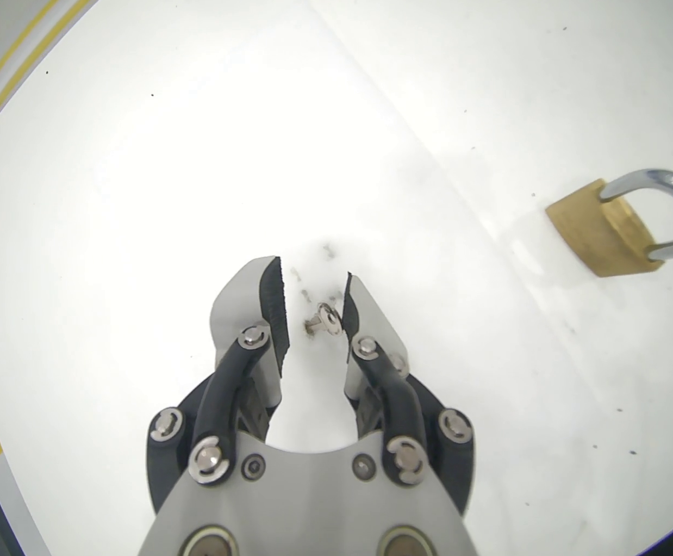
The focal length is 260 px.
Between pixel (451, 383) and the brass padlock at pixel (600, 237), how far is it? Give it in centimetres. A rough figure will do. Approximately 10 centimetres.
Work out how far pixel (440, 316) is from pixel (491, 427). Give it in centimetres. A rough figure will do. Approximately 6 centimetres.
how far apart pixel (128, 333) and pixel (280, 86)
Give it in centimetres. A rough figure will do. Approximately 19 centimetres.
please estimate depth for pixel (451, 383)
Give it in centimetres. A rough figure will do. Approximately 14 centimetres.
